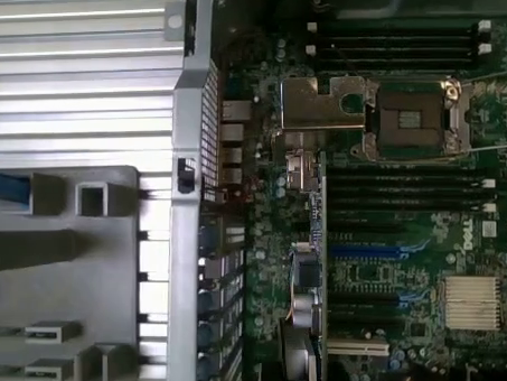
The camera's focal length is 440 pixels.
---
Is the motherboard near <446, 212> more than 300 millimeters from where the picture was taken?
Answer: Yes
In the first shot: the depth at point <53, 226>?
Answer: 433 millimeters
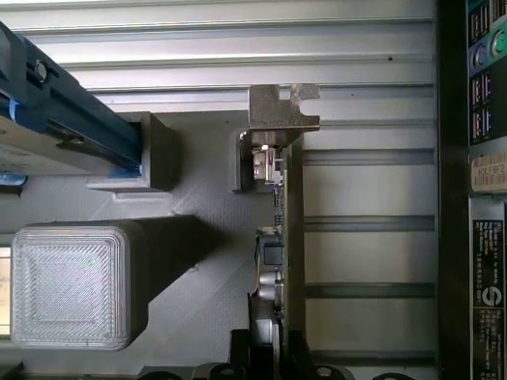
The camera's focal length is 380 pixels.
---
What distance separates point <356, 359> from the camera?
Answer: 223 millimeters
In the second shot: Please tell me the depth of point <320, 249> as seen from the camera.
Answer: 228 millimeters
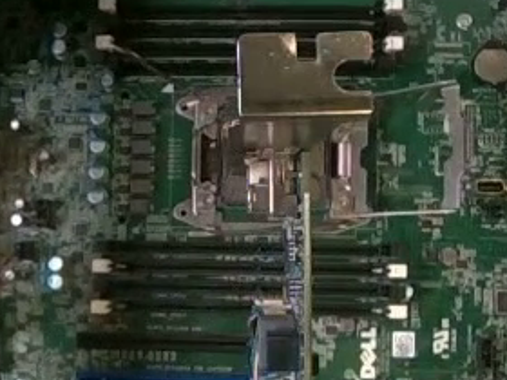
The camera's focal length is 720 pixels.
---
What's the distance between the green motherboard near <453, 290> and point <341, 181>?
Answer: 80 millimeters
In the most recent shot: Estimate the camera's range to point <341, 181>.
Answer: 371 millimeters
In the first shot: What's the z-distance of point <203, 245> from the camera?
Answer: 254 millimeters
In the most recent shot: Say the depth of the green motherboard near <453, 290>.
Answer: 369 millimeters
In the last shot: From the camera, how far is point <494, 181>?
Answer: 365 millimeters
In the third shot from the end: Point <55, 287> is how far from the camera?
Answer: 426 millimeters
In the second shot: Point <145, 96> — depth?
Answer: 235 millimeters
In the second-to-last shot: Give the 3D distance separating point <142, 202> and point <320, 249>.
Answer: 110 millimeters
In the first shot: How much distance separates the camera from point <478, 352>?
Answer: 361 millimeters
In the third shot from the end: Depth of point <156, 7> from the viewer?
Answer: 445 millimeters
